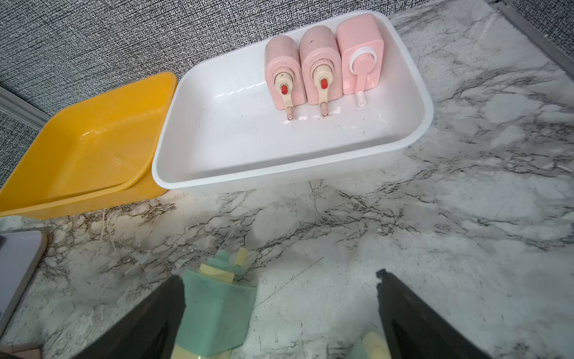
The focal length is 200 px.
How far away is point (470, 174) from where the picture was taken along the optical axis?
23.1cm

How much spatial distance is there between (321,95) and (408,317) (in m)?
0.276

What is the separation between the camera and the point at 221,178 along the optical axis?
0.802 feet

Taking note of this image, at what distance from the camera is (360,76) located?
0.942 ft

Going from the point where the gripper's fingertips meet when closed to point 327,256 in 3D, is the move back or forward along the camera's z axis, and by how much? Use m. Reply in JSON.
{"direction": "forward", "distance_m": 0.140}

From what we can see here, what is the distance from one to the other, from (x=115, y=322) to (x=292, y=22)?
1.919 feet

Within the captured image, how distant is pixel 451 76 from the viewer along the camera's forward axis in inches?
11.73

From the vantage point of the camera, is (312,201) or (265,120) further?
(265,120)

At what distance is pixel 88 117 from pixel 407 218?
2.205 ft

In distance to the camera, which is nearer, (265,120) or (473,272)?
(473,272)

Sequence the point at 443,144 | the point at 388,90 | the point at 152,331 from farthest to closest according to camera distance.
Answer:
the point at 388,90
the point at 443,144
the point at 152,331

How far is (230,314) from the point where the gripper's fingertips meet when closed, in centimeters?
12.1

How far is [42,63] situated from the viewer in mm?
516

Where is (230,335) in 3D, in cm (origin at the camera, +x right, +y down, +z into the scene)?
(-4.5, 14.1, 18.8)

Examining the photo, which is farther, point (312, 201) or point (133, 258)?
point (133, 258)

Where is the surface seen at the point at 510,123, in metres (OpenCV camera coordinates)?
(0.282, -0.058, 0.245)

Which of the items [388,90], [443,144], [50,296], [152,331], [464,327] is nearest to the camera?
[152,331]

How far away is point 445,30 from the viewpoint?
34.3 centimetres

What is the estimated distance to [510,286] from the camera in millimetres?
181

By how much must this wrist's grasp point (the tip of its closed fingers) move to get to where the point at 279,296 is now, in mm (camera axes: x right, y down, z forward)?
(0, 79, 135)

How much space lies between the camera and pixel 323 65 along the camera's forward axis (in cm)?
27.1

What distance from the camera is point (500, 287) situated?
0.182 metres

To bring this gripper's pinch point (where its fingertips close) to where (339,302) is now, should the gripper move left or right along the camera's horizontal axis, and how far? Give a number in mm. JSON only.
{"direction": "right", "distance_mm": 62}

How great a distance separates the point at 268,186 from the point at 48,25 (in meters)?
0.615

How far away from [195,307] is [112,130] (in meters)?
0.512

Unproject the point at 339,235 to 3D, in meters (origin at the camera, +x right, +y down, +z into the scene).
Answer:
(0.072, 0.068, 0.242)

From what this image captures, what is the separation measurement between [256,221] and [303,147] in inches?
5.00
